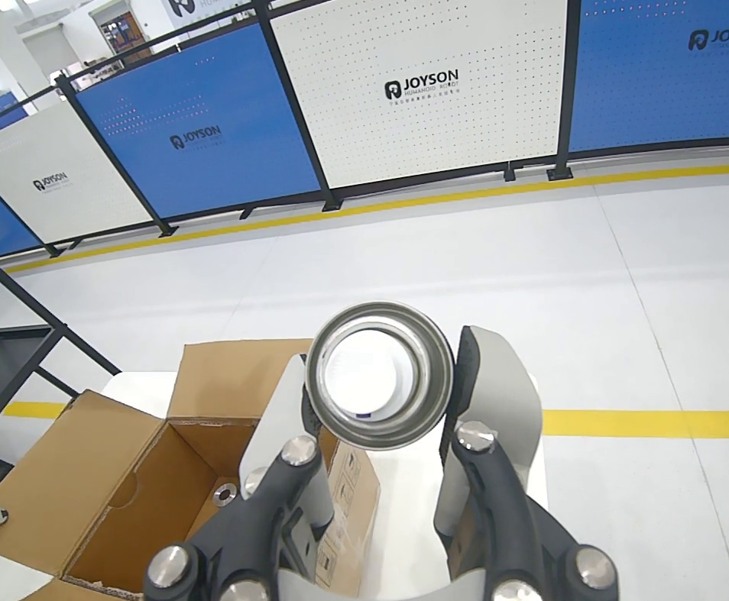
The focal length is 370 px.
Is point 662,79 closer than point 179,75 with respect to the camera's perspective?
Yes

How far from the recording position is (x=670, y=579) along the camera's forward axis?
69.7cm

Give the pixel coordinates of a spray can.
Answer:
[379,374]

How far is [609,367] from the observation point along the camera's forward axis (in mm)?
1148

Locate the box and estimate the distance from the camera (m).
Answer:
(128, 463), 0.513 m

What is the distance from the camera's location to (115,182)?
9.438ft

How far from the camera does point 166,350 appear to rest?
197.8 cm

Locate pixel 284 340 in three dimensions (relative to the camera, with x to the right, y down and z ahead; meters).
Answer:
(-0.113, 0.062, 0.524)

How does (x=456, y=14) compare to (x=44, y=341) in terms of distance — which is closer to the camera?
(x=44, y=341)

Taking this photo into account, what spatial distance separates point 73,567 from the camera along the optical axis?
0.425m

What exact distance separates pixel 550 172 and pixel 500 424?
2.520 metres

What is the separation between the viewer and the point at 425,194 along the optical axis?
2462 millimetres

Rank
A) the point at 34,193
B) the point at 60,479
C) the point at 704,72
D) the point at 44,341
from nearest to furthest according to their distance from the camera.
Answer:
1. the point at 60,479
2. the point at 44,341
3. the point at 704,72
4. the point at 34,193

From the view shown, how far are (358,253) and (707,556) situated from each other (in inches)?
73.73

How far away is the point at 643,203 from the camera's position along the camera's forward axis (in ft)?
5.795

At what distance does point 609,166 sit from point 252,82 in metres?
2.163

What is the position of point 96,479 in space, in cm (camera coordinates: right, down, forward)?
(-35.5, 23.8, 48.4)

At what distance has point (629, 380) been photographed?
3.585 feet

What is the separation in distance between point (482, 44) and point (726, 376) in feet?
6.159
